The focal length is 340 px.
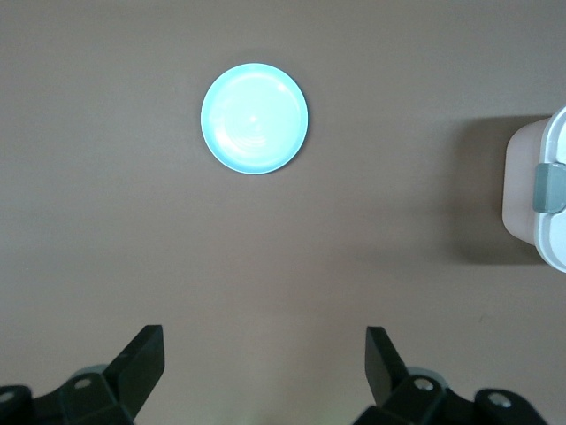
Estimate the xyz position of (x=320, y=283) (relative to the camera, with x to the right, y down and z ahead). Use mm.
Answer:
(65, 125, 639)

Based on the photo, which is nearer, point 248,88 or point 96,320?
point 248,88

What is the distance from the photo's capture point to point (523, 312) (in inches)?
24.49

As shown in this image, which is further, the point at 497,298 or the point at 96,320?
the point at 96,320

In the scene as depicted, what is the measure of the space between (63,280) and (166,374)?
0.912 feet

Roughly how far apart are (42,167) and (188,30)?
0.374 meters

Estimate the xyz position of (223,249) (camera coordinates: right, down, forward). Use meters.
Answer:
(-0.117, 0.061, 0.641)

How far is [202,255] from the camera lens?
2.118 feet

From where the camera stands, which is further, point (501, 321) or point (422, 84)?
point (501, 321)

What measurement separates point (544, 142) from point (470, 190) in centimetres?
16.3

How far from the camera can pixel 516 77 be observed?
56.6 centimetres

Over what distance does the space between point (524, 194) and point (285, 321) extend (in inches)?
17.84

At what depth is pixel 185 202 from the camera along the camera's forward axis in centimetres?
63.3

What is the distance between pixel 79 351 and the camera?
2.266 ft

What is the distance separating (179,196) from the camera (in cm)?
63.2

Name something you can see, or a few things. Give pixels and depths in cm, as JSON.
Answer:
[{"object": "container", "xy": [539, 197], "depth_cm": 44.9}, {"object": "blue plate", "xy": [255, 118], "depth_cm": 59.9}]

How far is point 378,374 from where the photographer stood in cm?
13.1

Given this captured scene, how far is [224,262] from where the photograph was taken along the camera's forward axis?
645 mm
